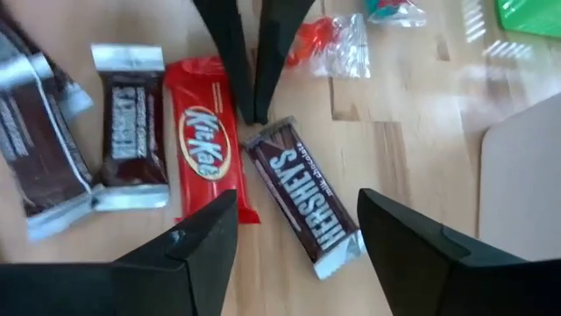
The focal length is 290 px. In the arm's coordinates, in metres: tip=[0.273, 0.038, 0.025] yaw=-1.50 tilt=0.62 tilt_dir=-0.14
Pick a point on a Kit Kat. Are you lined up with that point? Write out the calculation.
Kit Kat: pixel (203, 141)
Spot straight below the gripper: (290, 211)
Error right in the image ≈ -0.043 m
Error up in the image ≈ 0.031 m
Image right, in the arm's axes = (cos(yaw), sin(yaw)) = (cos(-1.50), sin(-1.50)) = (0.071, -0.997)
Image up, in the arm's axes = (-sin(yaw), cos(yaw)) = (0.997, 0.071)
Move = error right · image right + error up · image up = -0.043 · (0.071, -0.997) + 0.031 · (0.997, 0.071) = (0.028, 0.045) m
Goal = tip + move = (0.273, 0.038) + (0.028, 0.045) = (0.301, 0.083) m
Length of the move = √(0.028² + 0.045²) = 0.053 m
Lined up (within 0.02 m)? 0.053 ≥ 0.02, so no
